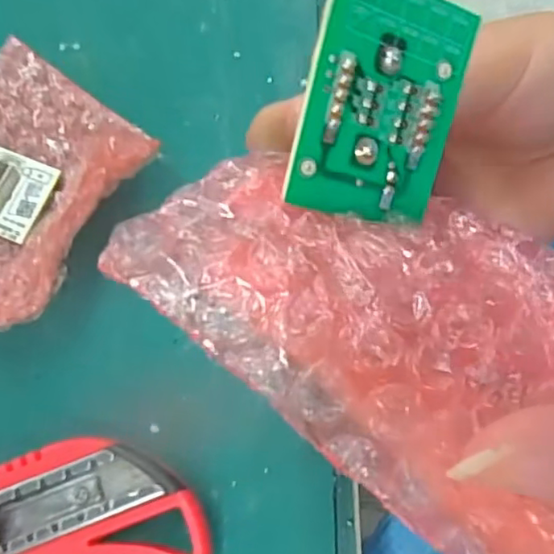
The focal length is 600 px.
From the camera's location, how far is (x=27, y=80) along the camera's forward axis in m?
0.242

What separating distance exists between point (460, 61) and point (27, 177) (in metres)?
0.167

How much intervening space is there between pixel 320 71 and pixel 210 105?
0.140 meters

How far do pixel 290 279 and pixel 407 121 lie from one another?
0.133 ft

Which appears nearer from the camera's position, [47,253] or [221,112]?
[47,253]

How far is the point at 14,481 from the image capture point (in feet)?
0.589

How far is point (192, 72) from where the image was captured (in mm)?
248

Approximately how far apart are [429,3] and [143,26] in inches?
6.88

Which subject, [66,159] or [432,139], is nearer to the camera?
[432,139]

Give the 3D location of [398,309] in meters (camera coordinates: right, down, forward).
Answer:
(0.021, 0.006, 0.101)

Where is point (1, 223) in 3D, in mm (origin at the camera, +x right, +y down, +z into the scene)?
(-97, -18, 223)

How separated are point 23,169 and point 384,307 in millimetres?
174

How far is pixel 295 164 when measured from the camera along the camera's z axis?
0.111 meters

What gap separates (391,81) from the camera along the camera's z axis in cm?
11.3

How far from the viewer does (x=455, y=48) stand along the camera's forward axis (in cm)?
11.6

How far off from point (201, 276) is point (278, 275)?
0.012 meters

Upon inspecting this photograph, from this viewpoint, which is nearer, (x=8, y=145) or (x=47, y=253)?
(x=47, y=253)

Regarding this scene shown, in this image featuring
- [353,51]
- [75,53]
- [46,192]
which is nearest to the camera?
[353,51]

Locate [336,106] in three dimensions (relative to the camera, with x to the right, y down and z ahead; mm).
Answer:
(11, -30, 111)

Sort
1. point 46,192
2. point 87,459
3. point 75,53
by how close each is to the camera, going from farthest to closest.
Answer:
1. point 75,53
2. point 46,192
3. point 87,459

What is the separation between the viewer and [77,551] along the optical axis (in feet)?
0.564

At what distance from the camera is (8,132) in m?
0.238

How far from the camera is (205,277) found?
99 mm
